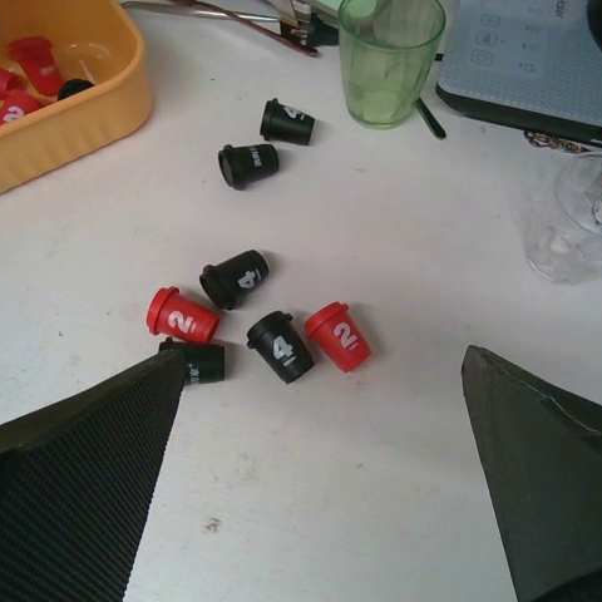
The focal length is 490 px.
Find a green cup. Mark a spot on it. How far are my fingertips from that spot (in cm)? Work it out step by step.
Where the fingertips would meet: pixel (304, 364), depth ~ 14.9 cm
Green cup: pixel (388, 36), depth ~ 42.4 cm
Forward = object depth - fingertip depth = 42.4 - 14.9 = 27.5 cm
Right of the fingertips ~ 6.2 cm
Down from the fingertips ~ -25.0 cm
Distance = sqrt(forward**2 + right**2 + down**2) = sqrt(27.5**2 + 6.2**2 + (-25.0)**2) = 37.7 cm
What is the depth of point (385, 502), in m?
0.307
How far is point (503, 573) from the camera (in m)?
0.291
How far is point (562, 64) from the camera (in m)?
0.412
